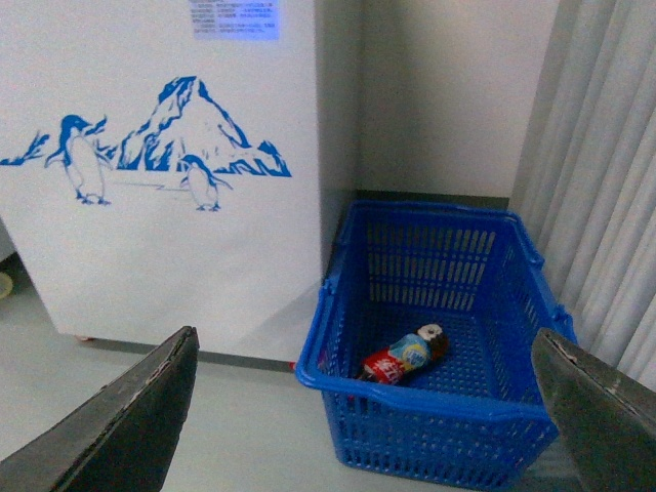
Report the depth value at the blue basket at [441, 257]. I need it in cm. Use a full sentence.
Measured from the camera, the blue basket at [441, 257] is 84.0 cm away.

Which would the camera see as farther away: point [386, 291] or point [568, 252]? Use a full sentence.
Of point [386, 291] and point [568, 252], the one farther from the camera is point [386, 291].

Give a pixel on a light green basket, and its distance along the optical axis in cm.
This image doesn't seem to have a light green basket in it.

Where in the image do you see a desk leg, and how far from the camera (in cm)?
I can't tell, because I don't see any desk leg.

